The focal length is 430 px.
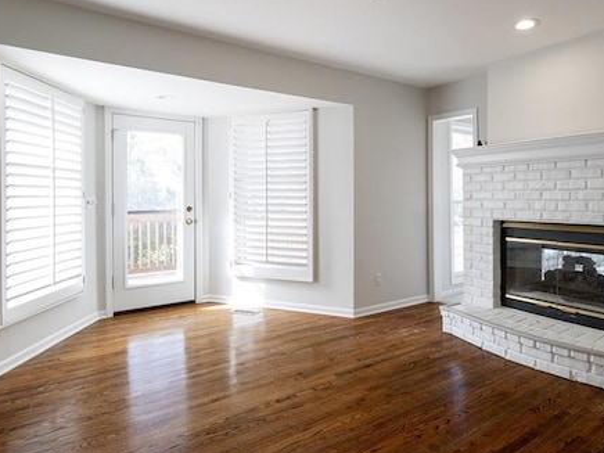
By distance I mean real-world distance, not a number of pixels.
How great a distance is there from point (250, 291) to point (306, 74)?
2.47 meters

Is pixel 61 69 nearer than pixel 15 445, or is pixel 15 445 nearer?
pixel 15 445

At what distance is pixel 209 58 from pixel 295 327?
246 cm

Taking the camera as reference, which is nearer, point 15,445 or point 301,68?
point 15,445

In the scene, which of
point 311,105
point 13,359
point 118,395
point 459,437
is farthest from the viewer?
point 311,105

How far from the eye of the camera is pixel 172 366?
10.7ft

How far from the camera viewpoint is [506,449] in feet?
6.70

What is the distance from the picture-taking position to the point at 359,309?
14.5 feet

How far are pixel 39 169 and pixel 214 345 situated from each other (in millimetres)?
1944

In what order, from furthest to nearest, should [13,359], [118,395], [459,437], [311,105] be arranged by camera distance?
[311,105] → [13,359] → [118,395] → [459,437]

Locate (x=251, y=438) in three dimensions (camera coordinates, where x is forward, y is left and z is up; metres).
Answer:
(2.28, 0.24, -1.07)

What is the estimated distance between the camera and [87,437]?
2377 millimetres

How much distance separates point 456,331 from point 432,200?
1.63 meters

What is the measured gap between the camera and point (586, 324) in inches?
118

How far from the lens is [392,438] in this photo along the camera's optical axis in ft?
7.20

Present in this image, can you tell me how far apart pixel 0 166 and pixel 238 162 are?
2.21 m

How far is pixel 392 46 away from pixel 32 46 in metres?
2.52

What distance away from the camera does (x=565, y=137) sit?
283 cm

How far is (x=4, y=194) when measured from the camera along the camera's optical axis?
10.5 feet

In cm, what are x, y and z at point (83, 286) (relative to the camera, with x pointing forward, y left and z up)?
(429, 201, -54)

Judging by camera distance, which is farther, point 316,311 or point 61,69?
point 316,311

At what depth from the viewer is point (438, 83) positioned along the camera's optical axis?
178 inches

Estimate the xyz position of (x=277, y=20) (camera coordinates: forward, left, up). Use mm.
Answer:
(2957, 164, 1449)
